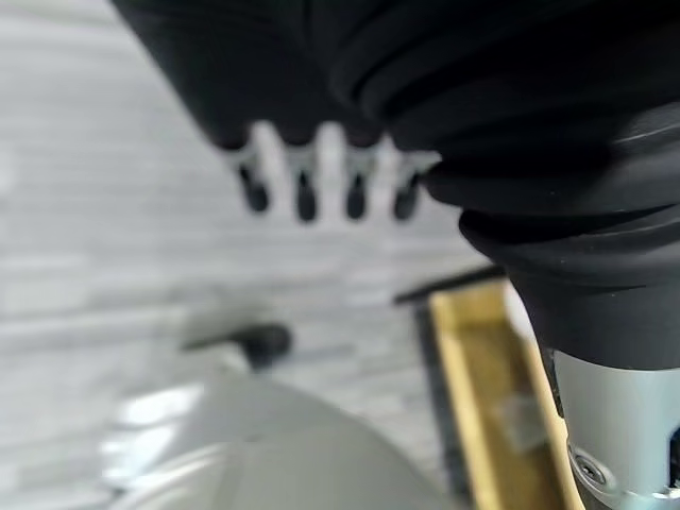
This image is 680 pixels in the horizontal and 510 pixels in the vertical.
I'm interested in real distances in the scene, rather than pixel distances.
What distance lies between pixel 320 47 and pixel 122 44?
75.0 cm

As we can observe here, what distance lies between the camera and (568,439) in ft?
0.472

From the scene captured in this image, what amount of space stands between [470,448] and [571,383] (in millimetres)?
516

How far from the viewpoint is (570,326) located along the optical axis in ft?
0.345

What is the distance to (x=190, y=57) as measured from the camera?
0.075 m

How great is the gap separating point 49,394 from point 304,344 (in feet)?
1.157

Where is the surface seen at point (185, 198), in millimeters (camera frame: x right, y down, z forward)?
(-276, -129, 568)

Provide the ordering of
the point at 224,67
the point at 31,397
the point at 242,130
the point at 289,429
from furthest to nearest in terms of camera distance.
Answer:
the point at 31,397 > the point at 289,429 > the point at 242,130 > the point at 224,67

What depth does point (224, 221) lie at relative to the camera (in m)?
0.581

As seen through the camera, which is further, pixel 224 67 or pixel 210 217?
pixel 210 217

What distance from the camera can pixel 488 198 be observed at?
73 mm

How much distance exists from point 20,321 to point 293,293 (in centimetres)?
37.9

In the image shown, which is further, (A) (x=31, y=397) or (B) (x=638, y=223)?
(A) (x=31, y=397)

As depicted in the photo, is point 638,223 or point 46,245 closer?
point 638,223

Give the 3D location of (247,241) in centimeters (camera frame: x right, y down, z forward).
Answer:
(-17.7, -5.7, 58.6)

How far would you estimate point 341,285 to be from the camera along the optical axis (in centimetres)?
63.0

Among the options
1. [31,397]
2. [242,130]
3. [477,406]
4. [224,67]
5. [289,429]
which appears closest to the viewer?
[224,67]

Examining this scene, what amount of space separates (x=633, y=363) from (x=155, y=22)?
15.3 cm

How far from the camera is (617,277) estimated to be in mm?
86

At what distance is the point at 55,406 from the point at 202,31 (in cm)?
56.8

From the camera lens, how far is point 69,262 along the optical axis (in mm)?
491

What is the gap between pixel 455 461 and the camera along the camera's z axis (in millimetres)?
629

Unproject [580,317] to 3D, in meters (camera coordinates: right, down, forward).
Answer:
(0.071, 0.013, 0.102)
